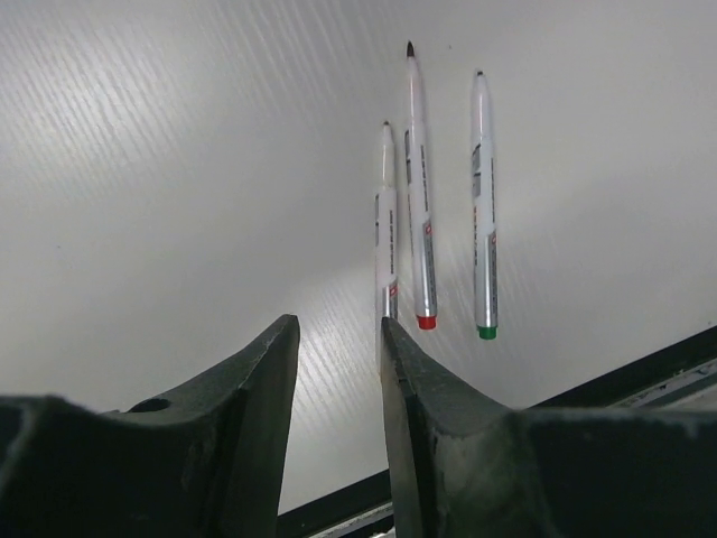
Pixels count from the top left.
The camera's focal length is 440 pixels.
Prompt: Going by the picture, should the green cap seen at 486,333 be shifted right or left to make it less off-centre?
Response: Left.

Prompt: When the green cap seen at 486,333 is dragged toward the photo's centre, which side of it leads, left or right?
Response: Left.

